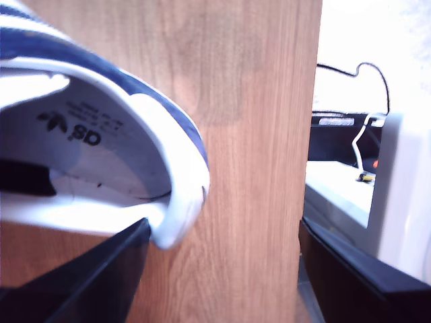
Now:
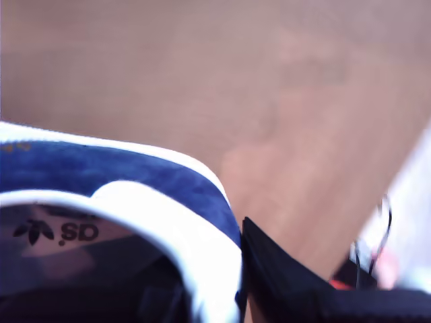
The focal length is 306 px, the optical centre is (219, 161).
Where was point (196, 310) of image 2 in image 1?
moved
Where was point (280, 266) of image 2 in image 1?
on the gripper
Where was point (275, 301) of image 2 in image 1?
on the gripper
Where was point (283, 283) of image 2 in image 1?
on the gripper
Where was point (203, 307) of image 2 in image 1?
moved
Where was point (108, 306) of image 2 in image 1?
on the gripper
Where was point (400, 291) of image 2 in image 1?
on the gripper
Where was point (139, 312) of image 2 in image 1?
on the gripper
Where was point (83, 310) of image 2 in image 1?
on the gripper
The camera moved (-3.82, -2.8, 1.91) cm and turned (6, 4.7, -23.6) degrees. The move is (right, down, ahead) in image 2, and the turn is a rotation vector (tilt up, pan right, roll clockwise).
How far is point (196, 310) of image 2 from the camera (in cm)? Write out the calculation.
Same point in image 1: it moved, so can't triangulate
Depth by eye ≈ 7.8 cm
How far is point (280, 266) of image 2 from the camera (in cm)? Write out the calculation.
Same point in image 1: it moves with the camera, so can't triangulate
Depth by eye ≈ 8.9 cm
